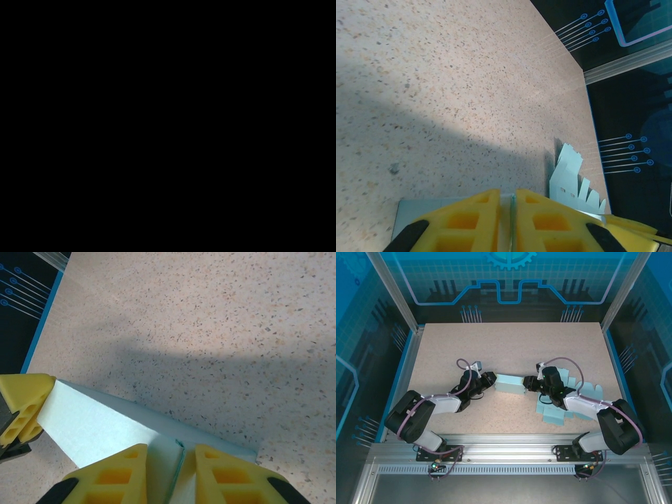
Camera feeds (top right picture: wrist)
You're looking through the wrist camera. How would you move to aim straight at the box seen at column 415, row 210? Left 6.9 cm, then down 5.5 cm.
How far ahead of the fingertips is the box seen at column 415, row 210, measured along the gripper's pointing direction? Approx. 3.9 cm.
